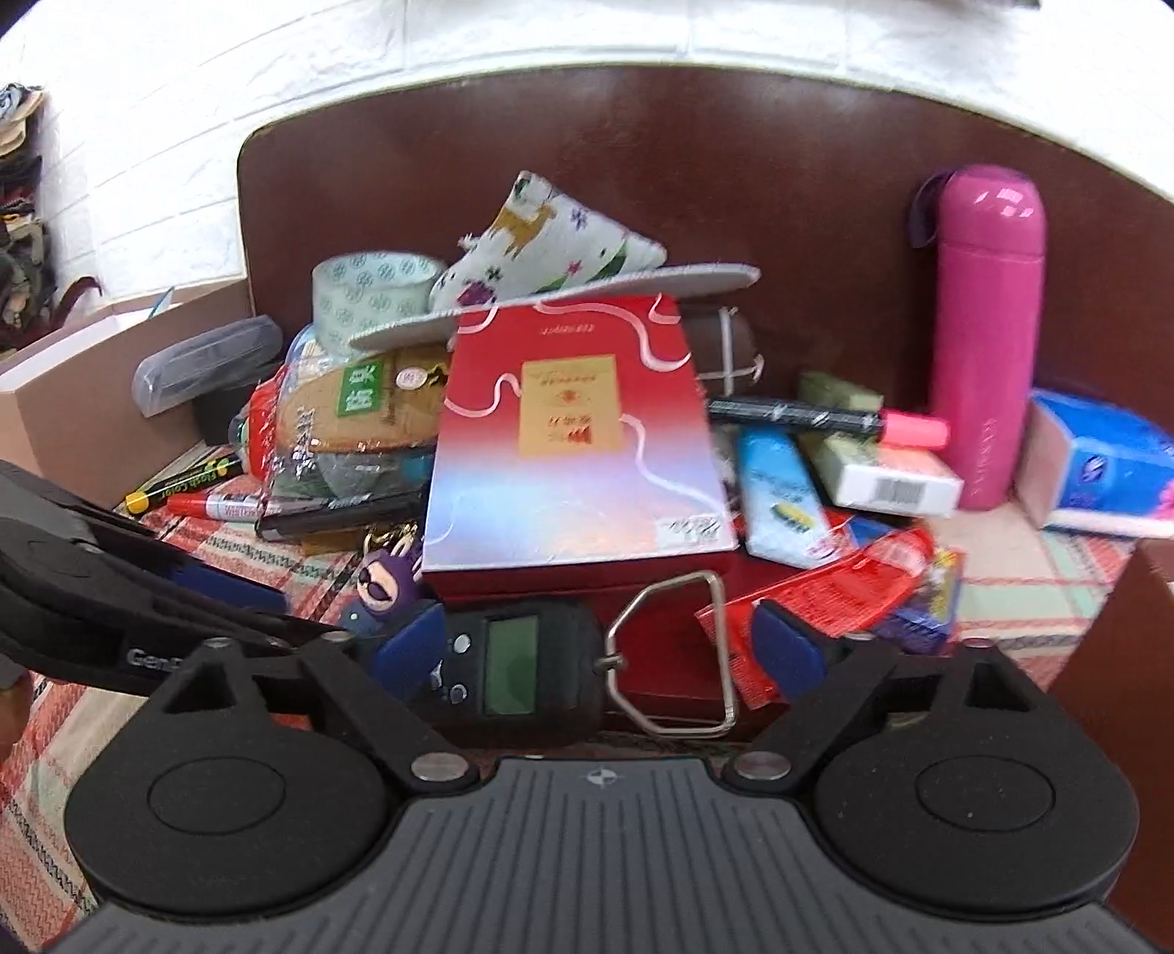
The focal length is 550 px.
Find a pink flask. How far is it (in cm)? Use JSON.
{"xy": [986, 330], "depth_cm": 23.8}
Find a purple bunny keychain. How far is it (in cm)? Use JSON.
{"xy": [386, 583], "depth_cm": 19.7}
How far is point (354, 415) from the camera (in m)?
0.26
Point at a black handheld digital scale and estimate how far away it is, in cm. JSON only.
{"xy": [507, 660], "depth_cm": 16.5}
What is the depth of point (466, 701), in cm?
16.2
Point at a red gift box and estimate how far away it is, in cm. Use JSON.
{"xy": [579, 439], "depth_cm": 19.7}
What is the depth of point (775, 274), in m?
0.32
